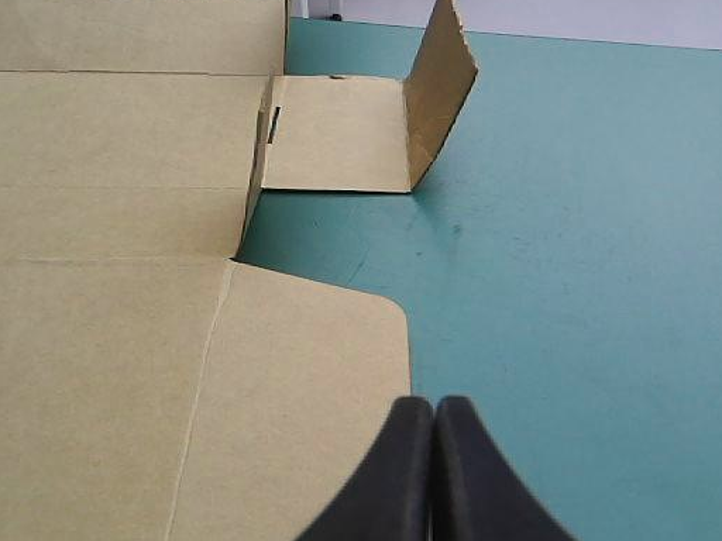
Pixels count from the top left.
The depth of the box at [164, 437] is thirty-one centimetres.
From the hand's current position, the box at [164, 437] is to the left.
